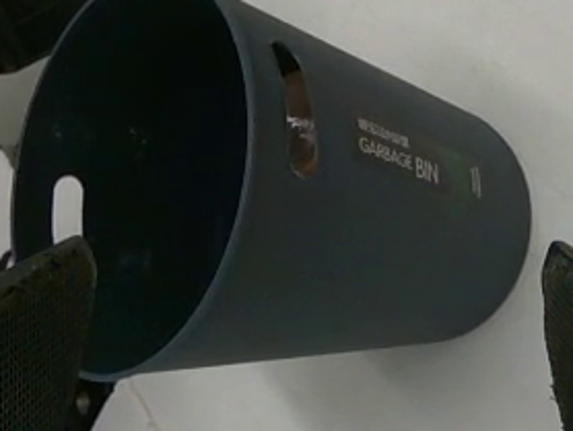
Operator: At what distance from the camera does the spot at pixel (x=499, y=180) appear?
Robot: 18.3 in
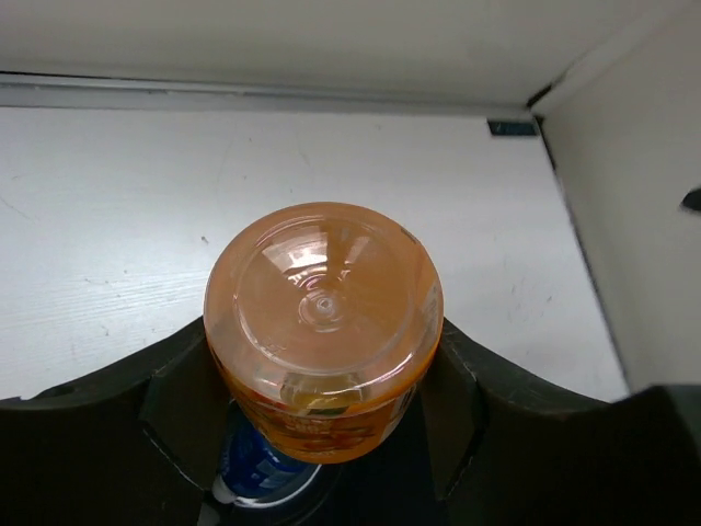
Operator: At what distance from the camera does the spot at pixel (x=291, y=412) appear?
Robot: 3.9 in
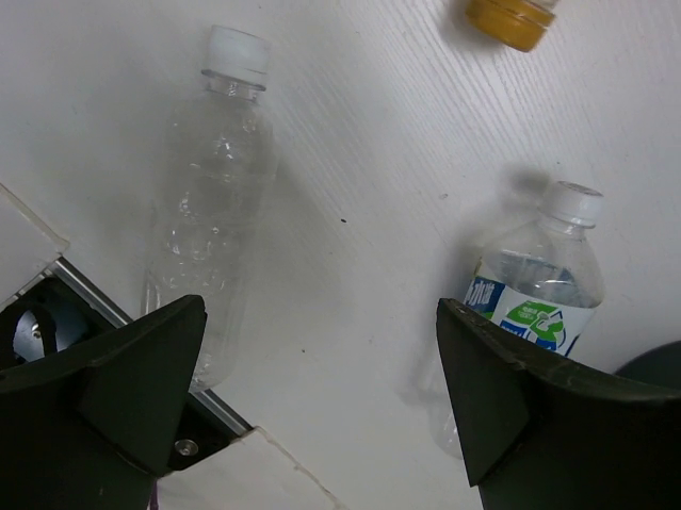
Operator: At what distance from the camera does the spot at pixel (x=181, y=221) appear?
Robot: 10.9 in
